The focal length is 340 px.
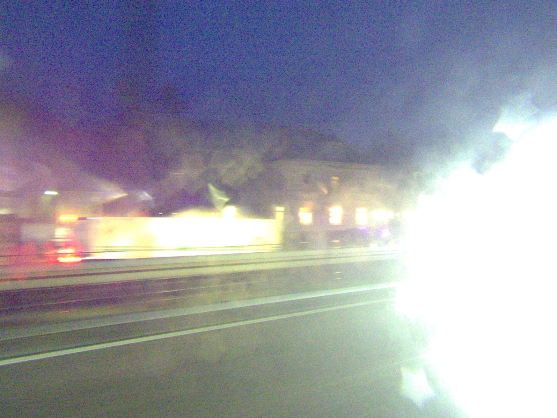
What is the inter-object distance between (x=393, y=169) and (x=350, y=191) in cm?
1085

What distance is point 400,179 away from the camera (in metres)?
52.0

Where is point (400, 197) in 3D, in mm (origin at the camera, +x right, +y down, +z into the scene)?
(18584, -1601, 52684)

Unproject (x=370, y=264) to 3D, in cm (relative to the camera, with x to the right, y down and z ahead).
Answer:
(210, 121, 785)

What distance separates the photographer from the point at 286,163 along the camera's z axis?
4150 cm

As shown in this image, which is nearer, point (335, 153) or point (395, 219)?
point (335, 153)

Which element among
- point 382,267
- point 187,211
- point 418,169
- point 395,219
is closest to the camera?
point 382,267

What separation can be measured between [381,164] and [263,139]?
25051 mm

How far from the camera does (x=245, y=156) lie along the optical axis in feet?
86.2

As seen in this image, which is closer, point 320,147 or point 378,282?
point 378,282

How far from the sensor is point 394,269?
28.9ft

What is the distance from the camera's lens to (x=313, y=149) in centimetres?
4367

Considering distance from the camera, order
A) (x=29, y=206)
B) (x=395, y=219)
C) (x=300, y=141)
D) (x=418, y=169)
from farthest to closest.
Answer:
1. (x=395, y=219)
2. (x=418, y=169)
3. (x=300, y=141)
4. (x=29, y=206)

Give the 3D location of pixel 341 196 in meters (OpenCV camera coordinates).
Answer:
(8.12, -1.57, 44.55)

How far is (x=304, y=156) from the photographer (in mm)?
41742

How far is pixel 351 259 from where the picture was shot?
7338 millimetres

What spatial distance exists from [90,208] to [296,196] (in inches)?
931

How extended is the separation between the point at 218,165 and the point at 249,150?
2665mm

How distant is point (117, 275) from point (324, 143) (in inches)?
1154

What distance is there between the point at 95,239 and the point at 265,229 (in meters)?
12.3

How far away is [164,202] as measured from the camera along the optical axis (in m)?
25.2

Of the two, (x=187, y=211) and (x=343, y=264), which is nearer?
(x=343, y=264)

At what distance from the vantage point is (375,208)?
4723 cm
